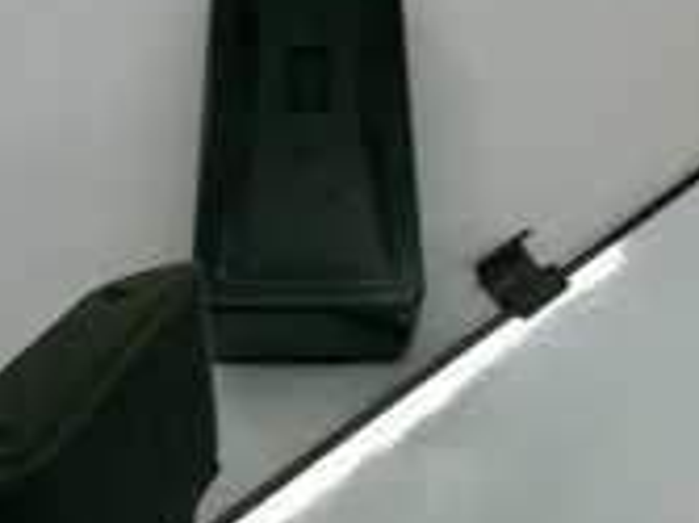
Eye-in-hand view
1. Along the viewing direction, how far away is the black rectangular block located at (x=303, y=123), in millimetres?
~216mm
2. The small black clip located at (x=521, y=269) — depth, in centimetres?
~22.7cm
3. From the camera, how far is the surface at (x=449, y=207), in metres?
~0.239m
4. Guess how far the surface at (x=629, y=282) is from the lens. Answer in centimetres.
~22.6cm
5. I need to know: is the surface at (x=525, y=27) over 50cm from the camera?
no
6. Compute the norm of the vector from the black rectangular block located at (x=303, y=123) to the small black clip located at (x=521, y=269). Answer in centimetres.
~6.5cm
